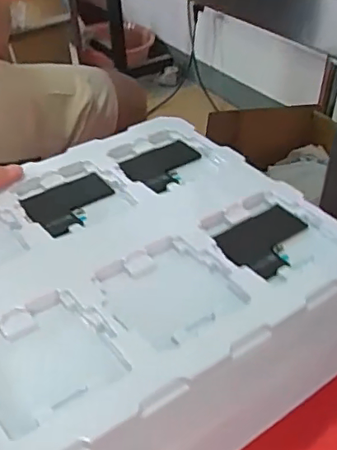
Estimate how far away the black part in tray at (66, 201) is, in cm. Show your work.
Edges: (32, 221), (112, 188)
True size ~ 7.5 cm
Size in the image = sqrt((112 - 32)**2 + (221 - 188)**2) = 87 px
Focal length ~ 520 px
Depth = focal length * true size / size in the image = 520 * 7.5 / 87 = 44.8 cm
